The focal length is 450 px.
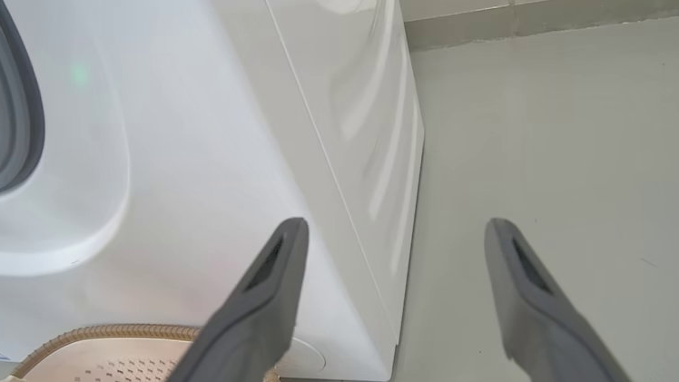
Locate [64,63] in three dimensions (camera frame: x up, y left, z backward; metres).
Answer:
(0.073, 0.157, -0.268)

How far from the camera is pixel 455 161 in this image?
0.719 m

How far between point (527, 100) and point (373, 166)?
1.594ft

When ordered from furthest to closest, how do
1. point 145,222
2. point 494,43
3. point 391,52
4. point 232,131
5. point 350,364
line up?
1. point 494,43
2. point 391,52
3. point 350,364
4. point 145,222
5. point 232,131

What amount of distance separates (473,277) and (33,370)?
19.05 inches

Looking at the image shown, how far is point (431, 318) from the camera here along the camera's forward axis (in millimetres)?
524

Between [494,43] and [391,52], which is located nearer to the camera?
[391,52]

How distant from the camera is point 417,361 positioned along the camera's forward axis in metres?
0.490

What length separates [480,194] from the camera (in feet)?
2.127

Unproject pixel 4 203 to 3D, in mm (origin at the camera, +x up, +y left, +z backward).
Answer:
(-11, 277, -389)

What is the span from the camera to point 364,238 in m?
0.397

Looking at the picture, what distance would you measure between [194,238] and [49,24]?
6.17 inches

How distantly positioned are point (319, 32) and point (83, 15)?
0.152 m

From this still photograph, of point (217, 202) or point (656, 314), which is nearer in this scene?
point (217, 202)

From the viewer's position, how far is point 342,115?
0.363 metres

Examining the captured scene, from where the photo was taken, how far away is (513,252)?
9.0 centimetres

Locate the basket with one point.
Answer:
(76, 338)

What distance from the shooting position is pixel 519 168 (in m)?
0.666
